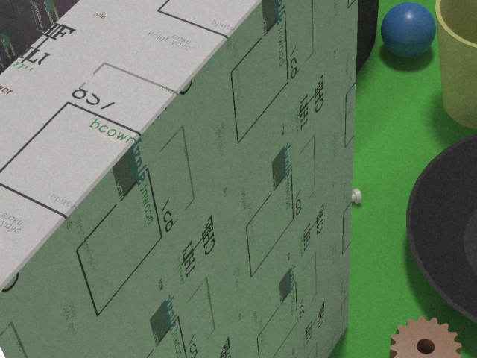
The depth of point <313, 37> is 38.0cm.
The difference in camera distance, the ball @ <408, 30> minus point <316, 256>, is 22.3cm.
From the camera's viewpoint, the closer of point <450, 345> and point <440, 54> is point <450, 345>.
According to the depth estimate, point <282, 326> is 48.3cm from the camera.
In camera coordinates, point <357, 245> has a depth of 63.1cm.
